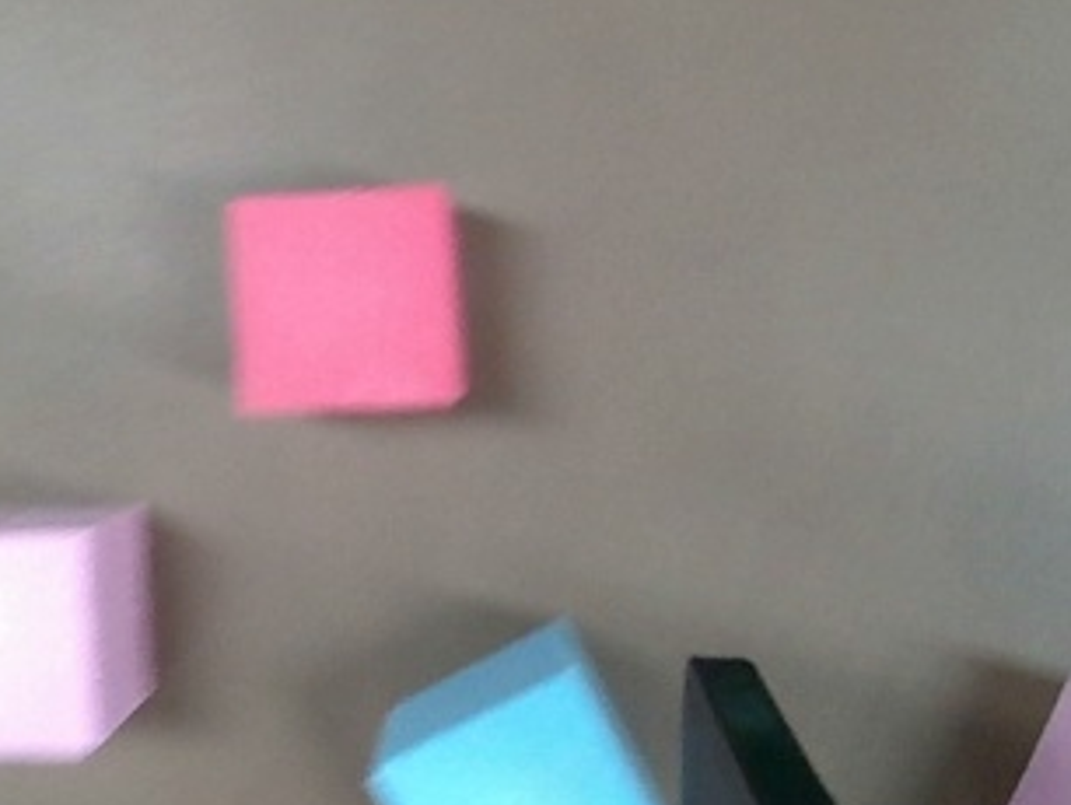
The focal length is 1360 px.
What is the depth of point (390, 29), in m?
0.431
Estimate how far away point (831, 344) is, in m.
0.409
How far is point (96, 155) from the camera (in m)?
0.440
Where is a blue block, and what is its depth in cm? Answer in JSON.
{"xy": [526, 803], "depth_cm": 35.3}
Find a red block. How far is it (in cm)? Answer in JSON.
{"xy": [348, 295], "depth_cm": 36.7}
